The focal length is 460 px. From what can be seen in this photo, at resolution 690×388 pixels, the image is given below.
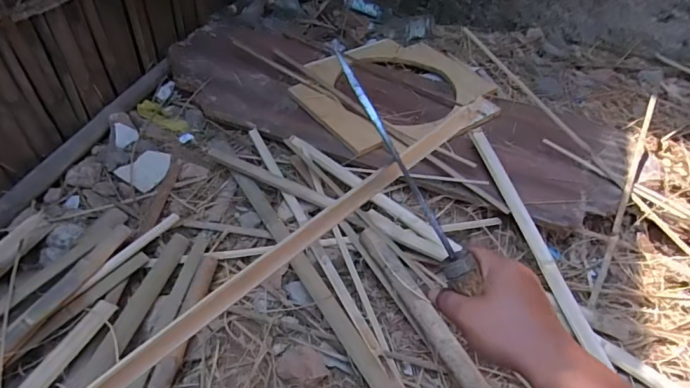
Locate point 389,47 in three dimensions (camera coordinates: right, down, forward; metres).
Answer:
(0.130, -0.433, 1.373)

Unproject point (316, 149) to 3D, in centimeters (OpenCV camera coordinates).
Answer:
(-6.4, -10.1, 105.9)

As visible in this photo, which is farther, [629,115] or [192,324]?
[629,115]

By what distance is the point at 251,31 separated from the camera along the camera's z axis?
1.440 m

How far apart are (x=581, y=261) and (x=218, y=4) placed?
1313mm

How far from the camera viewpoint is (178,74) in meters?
1.269

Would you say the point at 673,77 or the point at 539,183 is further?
the point at 673,77

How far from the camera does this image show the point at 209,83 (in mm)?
1232

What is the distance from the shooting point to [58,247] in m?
0.870

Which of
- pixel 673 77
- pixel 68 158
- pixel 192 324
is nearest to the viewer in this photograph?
pixel 192 324

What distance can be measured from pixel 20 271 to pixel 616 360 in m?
1.059

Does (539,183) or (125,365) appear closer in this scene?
(125,365)

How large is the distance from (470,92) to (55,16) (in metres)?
0.976

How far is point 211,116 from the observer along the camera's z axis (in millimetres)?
1179

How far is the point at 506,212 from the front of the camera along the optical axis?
968mm

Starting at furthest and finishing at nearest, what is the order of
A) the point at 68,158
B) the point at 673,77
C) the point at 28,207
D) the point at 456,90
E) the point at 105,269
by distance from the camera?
the point at 673,77 > the point at 456,90 > the point at 68,158 > the point at 28,207 > the point at 105,269

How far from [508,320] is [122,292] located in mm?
706

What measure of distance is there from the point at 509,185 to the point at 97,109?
3.184 ft

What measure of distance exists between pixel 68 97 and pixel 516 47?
1.272 meters

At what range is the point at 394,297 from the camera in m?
0.858

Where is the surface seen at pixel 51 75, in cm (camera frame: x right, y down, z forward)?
(-61.2, -24.7, 96.8)

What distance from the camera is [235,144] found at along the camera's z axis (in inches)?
43.77

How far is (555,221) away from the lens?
96.5 cm
